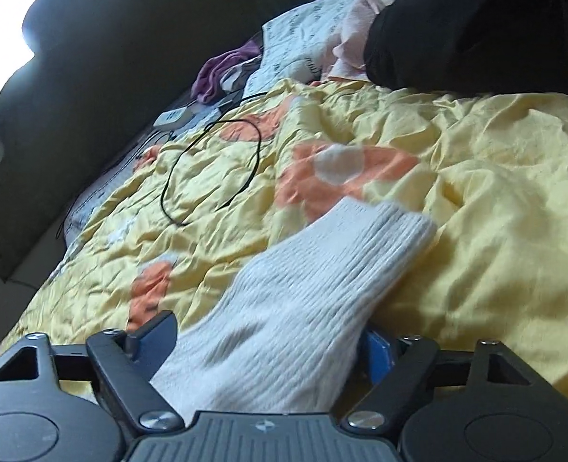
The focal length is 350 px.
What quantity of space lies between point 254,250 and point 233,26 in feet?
5.077

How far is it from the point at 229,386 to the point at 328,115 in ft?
0.945

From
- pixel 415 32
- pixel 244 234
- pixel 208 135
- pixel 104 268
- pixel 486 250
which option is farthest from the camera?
pixel 208 135

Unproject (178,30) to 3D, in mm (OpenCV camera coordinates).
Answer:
(-440, -868, 1301)

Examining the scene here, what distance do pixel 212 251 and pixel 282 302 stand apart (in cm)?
10.6

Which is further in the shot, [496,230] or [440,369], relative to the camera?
[496,230]

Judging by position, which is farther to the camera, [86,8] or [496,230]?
[86,8]

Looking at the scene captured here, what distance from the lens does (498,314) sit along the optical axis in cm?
10.2

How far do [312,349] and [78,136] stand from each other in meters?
1.396

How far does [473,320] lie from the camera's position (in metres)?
0.107

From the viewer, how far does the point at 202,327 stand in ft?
0.623

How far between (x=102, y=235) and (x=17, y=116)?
1.009 m

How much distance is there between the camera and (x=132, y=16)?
1.178 meters

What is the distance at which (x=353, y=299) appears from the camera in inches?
5.25

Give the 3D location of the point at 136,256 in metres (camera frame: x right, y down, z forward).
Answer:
(-0.159, 0.027, 0.360)

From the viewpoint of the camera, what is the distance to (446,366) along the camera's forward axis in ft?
0.266

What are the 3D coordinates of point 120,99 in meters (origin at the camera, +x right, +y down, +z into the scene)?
(-0.649, -0.532, 1.248)

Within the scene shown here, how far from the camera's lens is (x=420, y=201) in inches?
6.93

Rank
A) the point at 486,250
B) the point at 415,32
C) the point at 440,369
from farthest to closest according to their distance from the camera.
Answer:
the point at 415,32 → the point at 486,250 → the point at 440,369

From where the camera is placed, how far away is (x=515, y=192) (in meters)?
0.124

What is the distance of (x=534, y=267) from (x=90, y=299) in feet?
1.312

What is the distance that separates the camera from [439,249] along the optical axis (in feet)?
0.444

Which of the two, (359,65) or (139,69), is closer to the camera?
(359,65)
